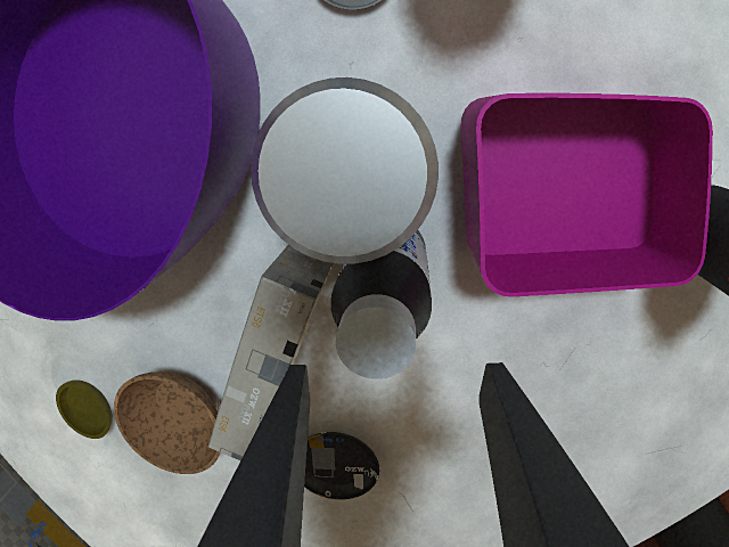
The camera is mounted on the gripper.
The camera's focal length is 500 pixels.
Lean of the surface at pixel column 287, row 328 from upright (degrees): 90
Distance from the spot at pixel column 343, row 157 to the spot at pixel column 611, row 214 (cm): 19.4
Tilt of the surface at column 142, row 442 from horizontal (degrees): 70
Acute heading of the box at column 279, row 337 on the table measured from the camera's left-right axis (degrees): 68
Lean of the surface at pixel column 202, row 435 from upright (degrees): 38
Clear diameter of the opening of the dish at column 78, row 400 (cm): 4.8
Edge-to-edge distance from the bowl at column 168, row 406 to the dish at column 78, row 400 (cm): 3.6
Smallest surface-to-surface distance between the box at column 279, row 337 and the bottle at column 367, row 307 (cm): 1.1
